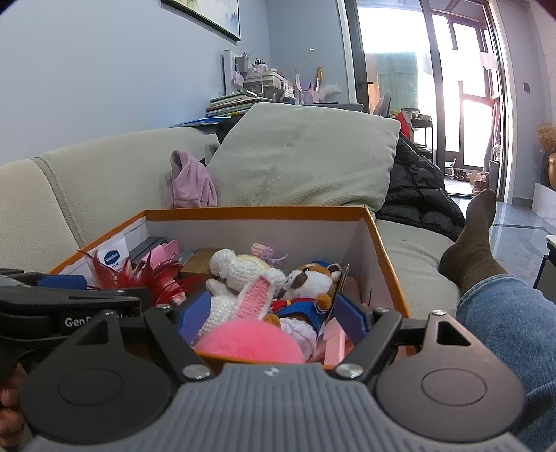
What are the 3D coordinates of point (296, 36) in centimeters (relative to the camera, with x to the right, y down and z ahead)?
(22.5, -203.1, 205.1)

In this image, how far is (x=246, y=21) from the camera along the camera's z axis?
1549mm

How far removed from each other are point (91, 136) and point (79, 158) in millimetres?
312

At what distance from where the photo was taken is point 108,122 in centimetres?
65.7

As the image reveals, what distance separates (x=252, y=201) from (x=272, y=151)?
0.416 ft

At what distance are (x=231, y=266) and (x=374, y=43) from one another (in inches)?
127.03

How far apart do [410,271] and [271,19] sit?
283.2cm

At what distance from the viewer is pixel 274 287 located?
0.244m

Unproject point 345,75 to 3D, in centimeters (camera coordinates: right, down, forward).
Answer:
(70.4, -161.1, 216.4)

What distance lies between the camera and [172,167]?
0.577m

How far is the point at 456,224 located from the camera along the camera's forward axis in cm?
51.2

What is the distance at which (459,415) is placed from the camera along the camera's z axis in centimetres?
3.5

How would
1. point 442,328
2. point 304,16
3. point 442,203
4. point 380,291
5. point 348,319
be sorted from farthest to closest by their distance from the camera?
point 304,16
point 442,203
point 380,291
point 348,319
point 442,328

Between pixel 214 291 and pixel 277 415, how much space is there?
9.12 inches

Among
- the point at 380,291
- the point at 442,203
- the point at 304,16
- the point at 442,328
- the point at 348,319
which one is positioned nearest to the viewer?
the point at 442,328

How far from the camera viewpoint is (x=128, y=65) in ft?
2.218

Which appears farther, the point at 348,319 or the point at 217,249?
the point at 217,249

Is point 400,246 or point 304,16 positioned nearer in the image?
point 400,246

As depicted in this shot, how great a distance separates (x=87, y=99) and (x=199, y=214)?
2.162 feet

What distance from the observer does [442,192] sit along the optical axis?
53.8 centimetres

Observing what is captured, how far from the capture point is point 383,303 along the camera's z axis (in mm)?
175

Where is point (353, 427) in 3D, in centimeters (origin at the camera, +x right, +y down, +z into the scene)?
(1.5, 3.6, 3.8)
